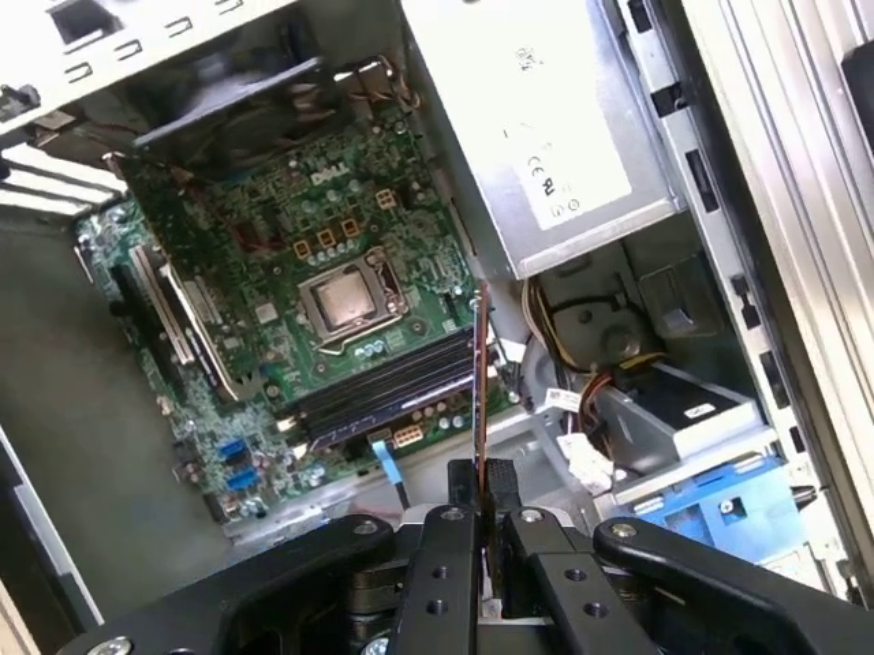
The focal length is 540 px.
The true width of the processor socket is 0.068 meters.
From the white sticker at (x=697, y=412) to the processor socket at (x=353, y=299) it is 0.228 meters.
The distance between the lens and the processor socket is 0.377 meters.
